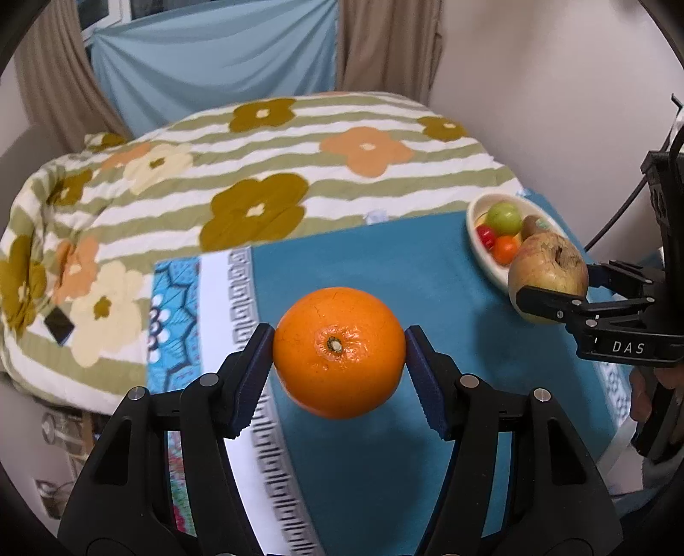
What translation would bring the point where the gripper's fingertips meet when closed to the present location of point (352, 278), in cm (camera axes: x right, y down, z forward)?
(1.4, -1.7, 15.4)

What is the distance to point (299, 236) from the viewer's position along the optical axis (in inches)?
21.25

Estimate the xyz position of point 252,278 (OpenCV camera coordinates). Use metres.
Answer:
(-0.096, 0.018, 0.277)

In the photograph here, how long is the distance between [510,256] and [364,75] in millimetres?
1305

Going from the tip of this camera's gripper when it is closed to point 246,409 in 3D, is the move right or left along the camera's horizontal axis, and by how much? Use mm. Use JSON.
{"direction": "left", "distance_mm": 30}

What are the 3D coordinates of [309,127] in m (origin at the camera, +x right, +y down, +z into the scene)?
(-0.108, -0.473, 0.836)

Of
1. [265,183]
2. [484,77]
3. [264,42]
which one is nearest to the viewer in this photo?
[265,183]

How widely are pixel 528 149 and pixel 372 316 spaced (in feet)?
3.641

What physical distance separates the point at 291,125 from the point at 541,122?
954mm

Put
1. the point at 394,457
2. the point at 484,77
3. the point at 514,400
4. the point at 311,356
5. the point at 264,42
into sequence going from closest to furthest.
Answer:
the point at 514,400 < the point at 311,356 < the point at 394,457 < the point at 484,77 < the point at 264,42

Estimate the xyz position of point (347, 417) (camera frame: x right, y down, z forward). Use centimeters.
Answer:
(0.3, 6.7, 9.9)

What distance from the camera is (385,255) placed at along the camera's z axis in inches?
12.03

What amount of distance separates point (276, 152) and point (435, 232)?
1.947ft

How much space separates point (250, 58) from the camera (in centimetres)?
99.5

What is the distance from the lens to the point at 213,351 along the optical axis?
8.79 inches

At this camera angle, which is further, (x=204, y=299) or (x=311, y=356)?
(x=204, y=299)

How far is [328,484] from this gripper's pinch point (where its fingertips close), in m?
0.153

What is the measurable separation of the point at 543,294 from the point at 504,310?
154 mm

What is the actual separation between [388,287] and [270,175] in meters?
0.524

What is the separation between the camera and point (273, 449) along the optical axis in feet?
0.578

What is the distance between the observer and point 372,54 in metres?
1.029

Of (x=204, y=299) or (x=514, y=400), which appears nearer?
(x=514, y=400)

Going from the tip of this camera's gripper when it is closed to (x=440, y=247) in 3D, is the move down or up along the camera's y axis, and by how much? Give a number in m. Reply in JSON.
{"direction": "up", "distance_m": 0.053}

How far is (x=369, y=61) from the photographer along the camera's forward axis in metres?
1.063

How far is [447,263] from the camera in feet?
0.989

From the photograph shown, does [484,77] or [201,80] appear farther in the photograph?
[201,80]

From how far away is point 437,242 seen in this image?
0.322 m
